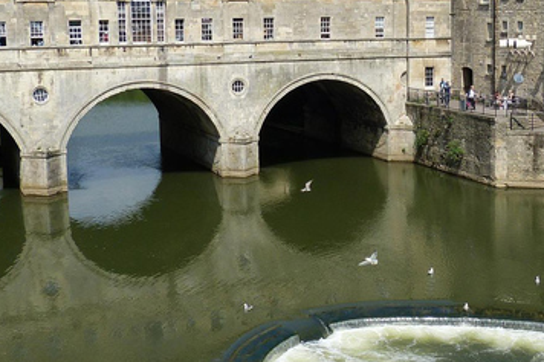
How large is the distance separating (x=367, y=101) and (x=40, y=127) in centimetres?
1535

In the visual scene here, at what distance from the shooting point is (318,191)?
1509 inches

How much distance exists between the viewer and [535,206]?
3390cm

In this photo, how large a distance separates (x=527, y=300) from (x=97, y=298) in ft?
38.3

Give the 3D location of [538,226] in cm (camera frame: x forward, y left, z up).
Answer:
(3136, -908, -157)

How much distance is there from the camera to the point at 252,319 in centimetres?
2355

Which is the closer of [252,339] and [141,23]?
[252,339]

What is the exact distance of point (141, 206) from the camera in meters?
36.5

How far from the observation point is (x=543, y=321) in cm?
2196

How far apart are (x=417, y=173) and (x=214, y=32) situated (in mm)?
10709

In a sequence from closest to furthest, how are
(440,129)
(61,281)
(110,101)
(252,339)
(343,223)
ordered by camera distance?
(252,339) → (61,281) → (343,223) → (440,129) → (110,101)

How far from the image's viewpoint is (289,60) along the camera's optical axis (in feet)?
134

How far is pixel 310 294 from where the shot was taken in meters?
25.2

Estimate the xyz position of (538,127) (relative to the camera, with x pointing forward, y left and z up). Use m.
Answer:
(37.24, -10.79, 2.17)

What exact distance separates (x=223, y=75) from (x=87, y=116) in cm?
2547

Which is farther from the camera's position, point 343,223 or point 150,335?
point 343,223

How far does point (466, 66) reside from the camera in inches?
1710

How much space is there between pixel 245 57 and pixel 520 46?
11.8m

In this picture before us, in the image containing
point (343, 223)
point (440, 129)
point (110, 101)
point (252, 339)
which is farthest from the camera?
point (110, 101)

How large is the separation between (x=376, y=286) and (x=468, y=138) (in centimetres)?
1487

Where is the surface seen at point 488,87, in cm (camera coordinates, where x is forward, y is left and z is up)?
(4182, -979, 423)

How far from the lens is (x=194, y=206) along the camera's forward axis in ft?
119
